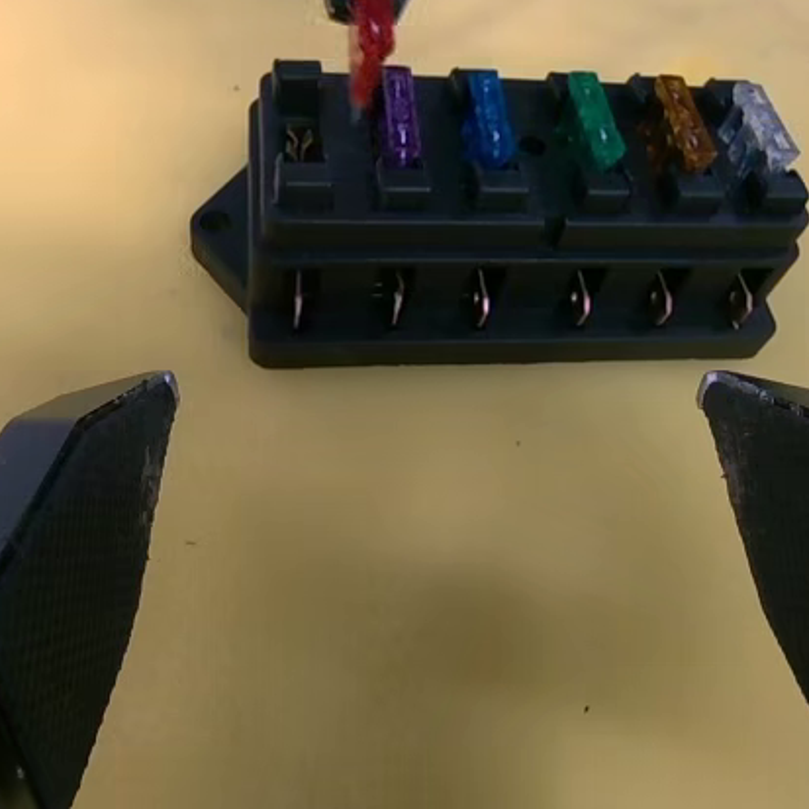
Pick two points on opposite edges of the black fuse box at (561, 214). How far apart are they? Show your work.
True size ≈ 11.3 cm
Edge pixels: (194, 214), (808, 214)
Size in pixels = 808 − 194 = 614 px
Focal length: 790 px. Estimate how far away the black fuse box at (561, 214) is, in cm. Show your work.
Depth = focal length × true size / size in pixels = 790 × 11.3 / 614 = 14.5 cm
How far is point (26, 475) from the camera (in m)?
0.068
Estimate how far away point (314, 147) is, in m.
0.134
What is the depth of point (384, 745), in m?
0.108
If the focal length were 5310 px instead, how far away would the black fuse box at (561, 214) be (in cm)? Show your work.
Depth = focal length × true size / size in pixels = 5310 × 11.3 / 614 = 97.7 cm
